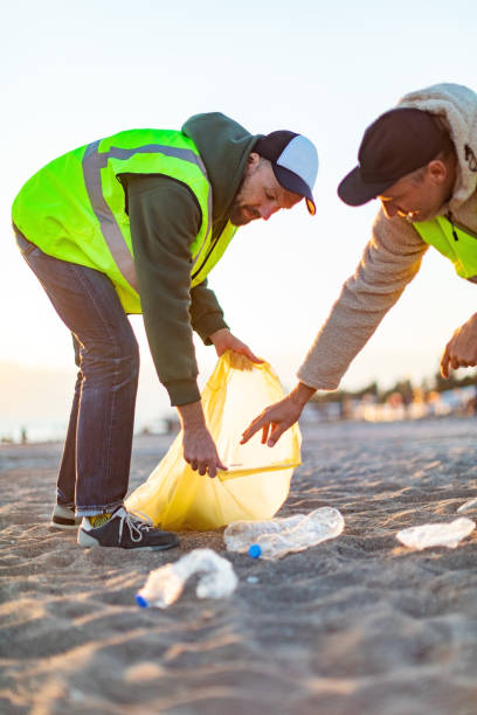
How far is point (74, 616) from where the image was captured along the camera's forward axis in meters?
1.51

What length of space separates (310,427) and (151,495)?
1735cm

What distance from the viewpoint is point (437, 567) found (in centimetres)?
173

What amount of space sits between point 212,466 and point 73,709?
105cm

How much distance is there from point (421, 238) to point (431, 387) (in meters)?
27.8

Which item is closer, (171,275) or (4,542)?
(171,275)

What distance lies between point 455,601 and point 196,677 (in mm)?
639

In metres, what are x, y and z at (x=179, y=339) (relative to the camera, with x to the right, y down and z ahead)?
(-0.19, -0.06, 2.07)

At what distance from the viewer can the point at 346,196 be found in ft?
6.23

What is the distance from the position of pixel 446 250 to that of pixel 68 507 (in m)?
1.74

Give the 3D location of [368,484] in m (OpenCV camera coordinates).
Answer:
(0.74, 0.72, 3.73)

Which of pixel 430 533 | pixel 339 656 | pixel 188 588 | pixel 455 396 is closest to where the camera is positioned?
pixel 339 656

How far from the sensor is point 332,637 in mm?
1310

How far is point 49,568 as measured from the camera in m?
1.98

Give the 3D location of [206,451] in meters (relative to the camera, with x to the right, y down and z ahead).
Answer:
(-0.10, 0.30, 2.10)

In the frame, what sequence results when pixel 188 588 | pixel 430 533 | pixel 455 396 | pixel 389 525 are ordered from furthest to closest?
1. pixel 455 396
2. pixel 389 525
3. pixel 430 533
4. pixel 188 588

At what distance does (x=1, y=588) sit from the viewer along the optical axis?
1.77 meters

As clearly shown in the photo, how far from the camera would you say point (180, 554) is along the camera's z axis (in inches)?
81.4

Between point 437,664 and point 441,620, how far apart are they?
0.18m

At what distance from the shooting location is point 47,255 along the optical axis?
2.28 meters

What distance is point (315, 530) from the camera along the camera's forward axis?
2.18 metres

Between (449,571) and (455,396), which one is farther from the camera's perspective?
(455,396)

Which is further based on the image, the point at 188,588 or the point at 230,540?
the point at 230,540
